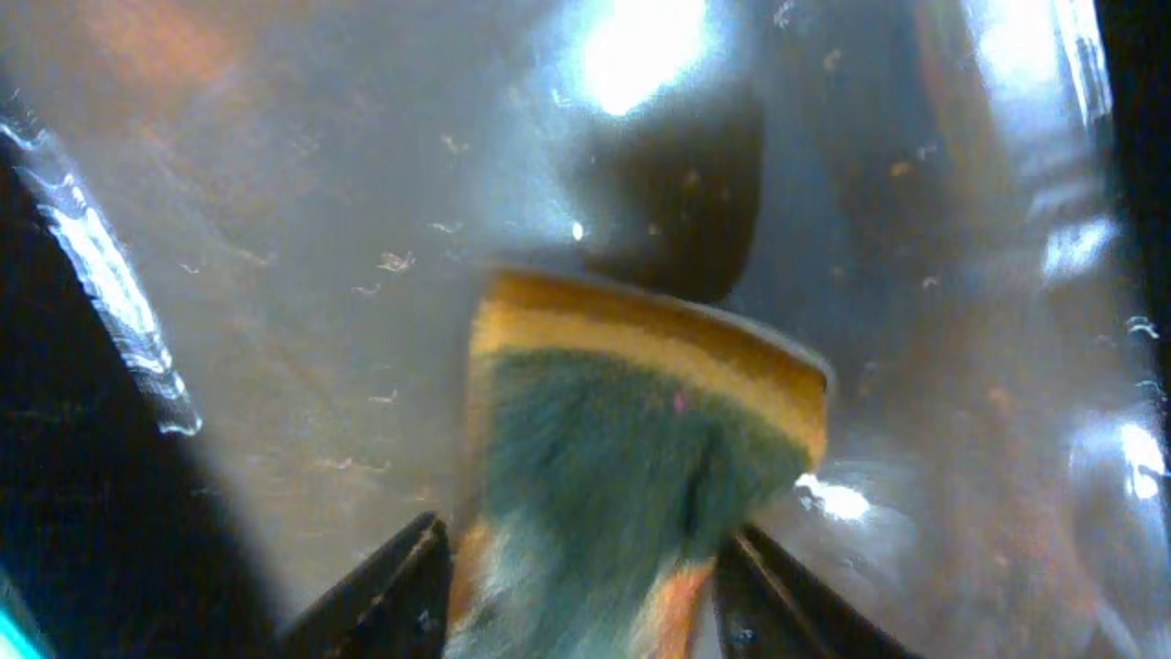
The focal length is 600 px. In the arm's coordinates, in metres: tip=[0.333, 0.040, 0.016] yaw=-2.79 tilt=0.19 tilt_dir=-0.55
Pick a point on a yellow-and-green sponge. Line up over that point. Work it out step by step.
Yellow-and-green sponge: at (641, 440)
Where the gripper would land: (592, 482)
Error right in the image ≈ 0.009 m
Error up in the image ≈ 0.017 m
Image right, in the arm's axes = (cos(yaw), sin(yaw)) = (cos(-2.79), sin(-2.79)) = (-0.939, -0.344)
Image up, in the arm's axes = (-sin(yaw), cos(yaw)) = (0.344, -0.939)
Move = error right × image right + error up × image up = 0.009 × (-0.939, -0.344) + 0.017 × (0.344, -0.939) = (-0.003, -0.019) m
Goal = tip + move = (0.333, 0.040) + (-0.003, -0.019) = (0.330, 0.021) m
Length of the move = √((-0.003)² + (-0.019)²) = 0.019 m
Already lined up (within 0.02 m)? 0.019 < 0.02, so yes
